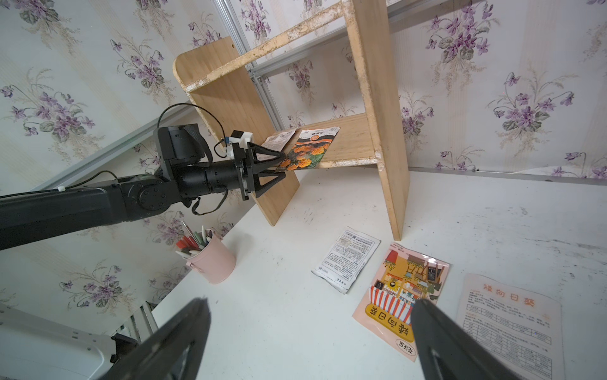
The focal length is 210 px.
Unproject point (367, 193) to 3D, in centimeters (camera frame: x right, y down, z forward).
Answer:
(18.5, 1.5, 63.8)

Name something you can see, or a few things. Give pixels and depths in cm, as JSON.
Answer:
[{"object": "white sheet", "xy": [509, 322], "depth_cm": 31.5}, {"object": "pink pen cup", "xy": [214, 263], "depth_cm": 57.2}, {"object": "seed bag", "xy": [307, 152], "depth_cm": 48.3}]

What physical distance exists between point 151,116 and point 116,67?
0.128 meters

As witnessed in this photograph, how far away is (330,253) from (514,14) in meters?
0.566

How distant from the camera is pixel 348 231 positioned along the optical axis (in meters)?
0.559

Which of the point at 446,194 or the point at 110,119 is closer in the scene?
the point at 446,194

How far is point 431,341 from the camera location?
0.265 ft

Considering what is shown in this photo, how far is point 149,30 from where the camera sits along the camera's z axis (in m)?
0.600

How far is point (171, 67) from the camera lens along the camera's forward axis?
64.8 cm

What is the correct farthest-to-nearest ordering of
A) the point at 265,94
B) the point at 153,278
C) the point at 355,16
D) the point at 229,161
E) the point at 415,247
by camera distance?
the point at 265,94 > the point at 153,278 > the point at 415,247 > the point at 229,161 > the point at 355,16

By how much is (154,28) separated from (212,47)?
0.808ft

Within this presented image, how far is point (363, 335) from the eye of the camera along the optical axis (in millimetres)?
374

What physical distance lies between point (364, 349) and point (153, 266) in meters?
0.660

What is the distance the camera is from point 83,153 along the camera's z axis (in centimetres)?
53.5

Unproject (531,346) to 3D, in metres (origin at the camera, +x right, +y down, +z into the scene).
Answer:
(0.307, 0.200, 0.289)

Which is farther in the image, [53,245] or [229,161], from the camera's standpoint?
[53,245]

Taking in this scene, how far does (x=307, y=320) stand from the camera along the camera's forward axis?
43.0 cm

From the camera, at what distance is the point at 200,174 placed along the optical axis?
38.4 cm
